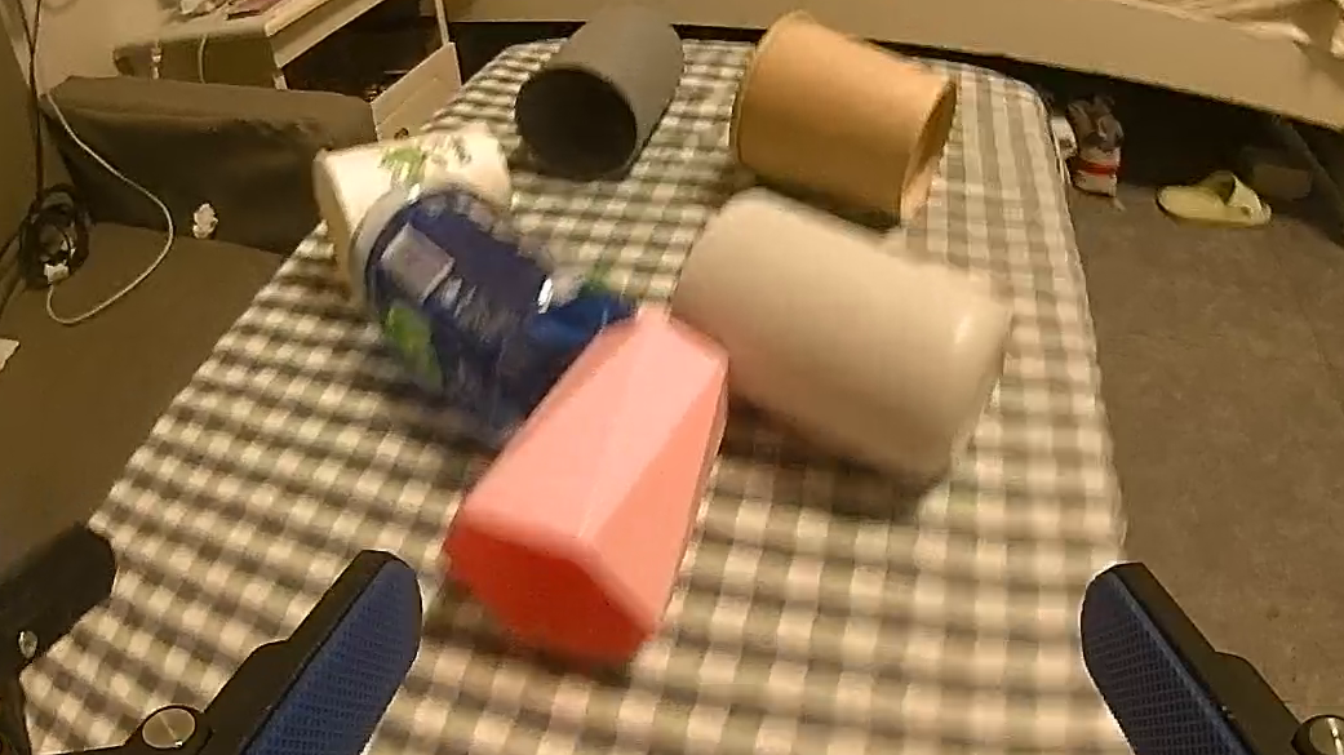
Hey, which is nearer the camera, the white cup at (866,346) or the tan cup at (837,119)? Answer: the white cup
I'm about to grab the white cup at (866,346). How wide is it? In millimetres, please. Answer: 69 mm
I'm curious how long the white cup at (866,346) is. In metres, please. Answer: 0.106 m
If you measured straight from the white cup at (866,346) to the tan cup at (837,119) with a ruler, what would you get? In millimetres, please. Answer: 150 mm
